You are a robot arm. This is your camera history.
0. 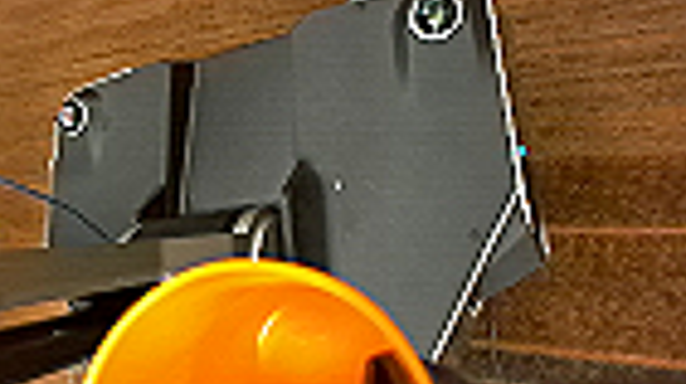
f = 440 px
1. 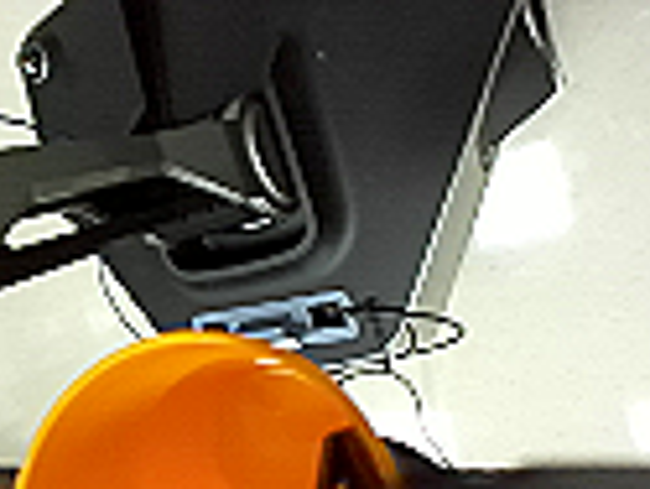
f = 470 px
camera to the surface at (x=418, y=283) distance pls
The camera is 45.3 centimetres from the surface at (x=418, y=283).
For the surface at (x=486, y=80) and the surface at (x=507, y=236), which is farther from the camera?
That would be the surface at (x=507, y=236).
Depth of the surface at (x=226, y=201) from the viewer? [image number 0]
About 56.1 centimetres.
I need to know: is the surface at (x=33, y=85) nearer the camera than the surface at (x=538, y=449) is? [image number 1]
Yep
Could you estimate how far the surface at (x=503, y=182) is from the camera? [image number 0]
41.3 centimetres or so.
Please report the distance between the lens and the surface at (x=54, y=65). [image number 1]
The surface at (x=54, y=65) sits about 62.7 centimetres away.
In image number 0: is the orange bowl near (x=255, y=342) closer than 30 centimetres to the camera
Yep
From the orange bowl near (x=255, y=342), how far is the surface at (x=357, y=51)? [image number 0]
Roughly 39.4 centimetres.
